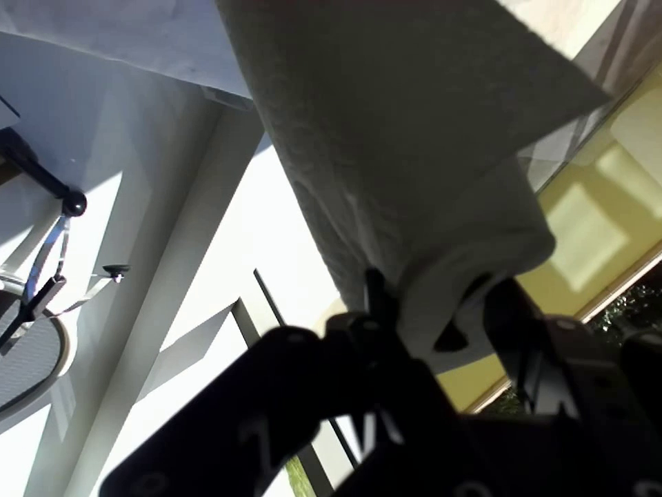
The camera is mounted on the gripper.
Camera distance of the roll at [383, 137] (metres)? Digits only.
0.16

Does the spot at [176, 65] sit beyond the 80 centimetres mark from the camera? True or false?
False

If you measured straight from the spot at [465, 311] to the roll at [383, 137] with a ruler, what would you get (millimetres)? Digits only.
61

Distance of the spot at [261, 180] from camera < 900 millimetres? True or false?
True

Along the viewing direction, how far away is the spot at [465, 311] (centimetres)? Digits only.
16

